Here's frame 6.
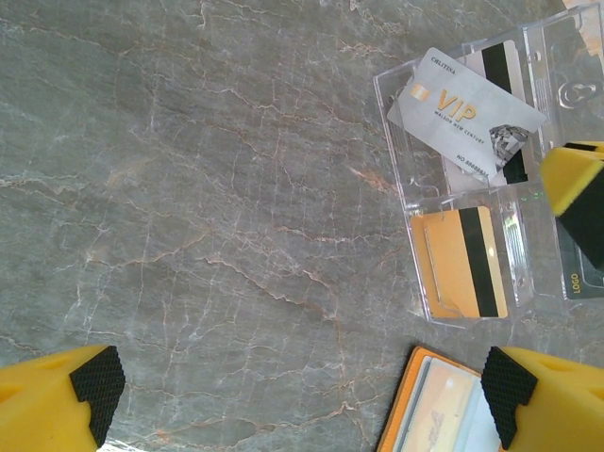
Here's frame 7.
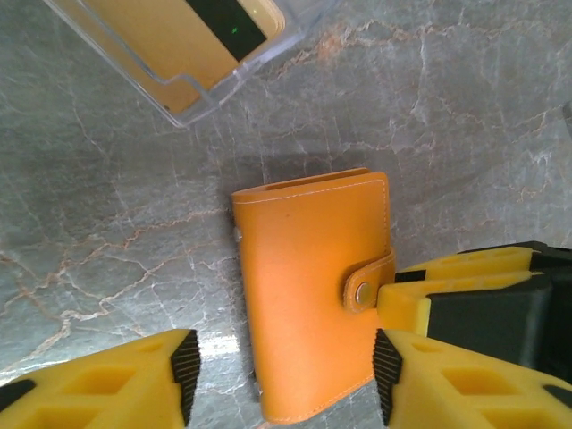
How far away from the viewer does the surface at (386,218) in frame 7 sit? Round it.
0.17 m from the camera.
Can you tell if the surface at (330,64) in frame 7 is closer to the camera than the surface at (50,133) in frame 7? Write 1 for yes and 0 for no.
0
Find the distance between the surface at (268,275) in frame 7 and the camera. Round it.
Looks like 0.14 m.
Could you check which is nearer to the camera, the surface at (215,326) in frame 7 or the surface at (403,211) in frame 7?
I'd say the surface at (215,326) in frame 7.
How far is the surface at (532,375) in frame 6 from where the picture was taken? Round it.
Its depth is about 0.08 m.
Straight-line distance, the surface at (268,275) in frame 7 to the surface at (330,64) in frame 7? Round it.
Around 0.10 m.
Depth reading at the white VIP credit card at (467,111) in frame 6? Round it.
It's roughly 0.24 m from the lens.
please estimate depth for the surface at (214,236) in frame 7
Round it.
Somewhere near 0.14 m.
